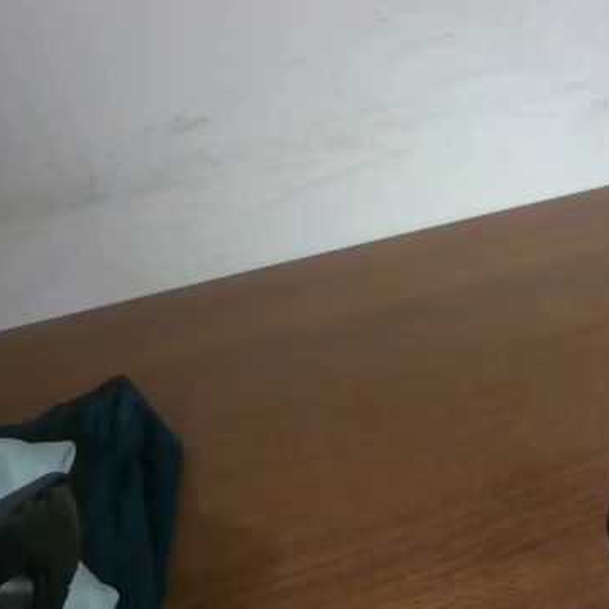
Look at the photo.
1. fingertips to the left of the navy garment at (x=127, y=466)?
no
2. Picture the gripper moving 3.9 inches forward the way it points: would its fingertips end up short of the navy garment at (x=127, y=466)?
yes
